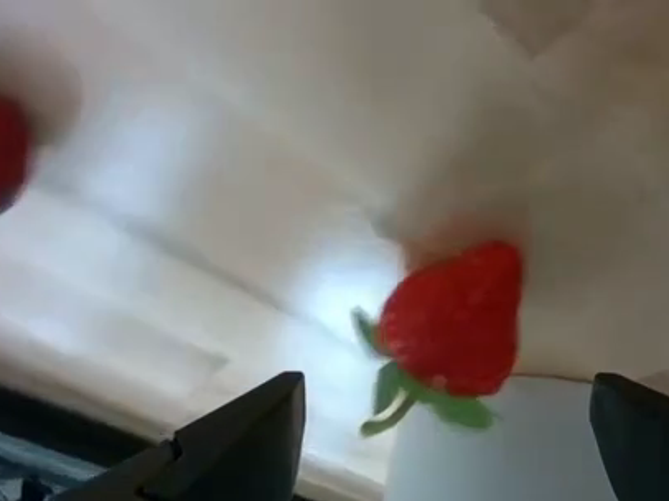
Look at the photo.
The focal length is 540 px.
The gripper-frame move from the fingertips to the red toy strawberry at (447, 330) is 1mm to the left, 12mm up and 6mm forward.
